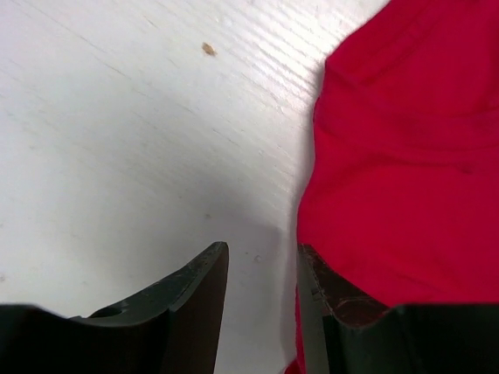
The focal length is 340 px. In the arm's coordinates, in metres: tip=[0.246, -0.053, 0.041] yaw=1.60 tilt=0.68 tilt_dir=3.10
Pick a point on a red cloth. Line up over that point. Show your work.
Red cloth: at (430, 204)
Spot straight below the gripper: (259, 233)
Offset right in the picture ≈ 0.087 m
Offset up in the picture ≈ 0.016 m
Picture right, in the arm's axes = (cos(yaw), sin(yaw)) = (cos(1.60), sin(1.60)) = (-0.029, 1.000)
Picture up, in the arm's axes = (-sin(yaw), cos(yaw)) = (-1.000, -0.029)
Move = offset right × picture right + offset up × picture up = 0.087 × (-0.029, 1.000) + 0.016 × (-1.000, -0.029) = (-0.019, 0.087) m
New position = tip + move = (0.246, -0.053) + (-0.019, 0.087) = (0.227, 0.034) m
Distance to move = √((-0.019)² + 0.087²) = 0.089 m
Lined up to begin with (within 0.02 m)? 0.089 ≥ 0.02, so no
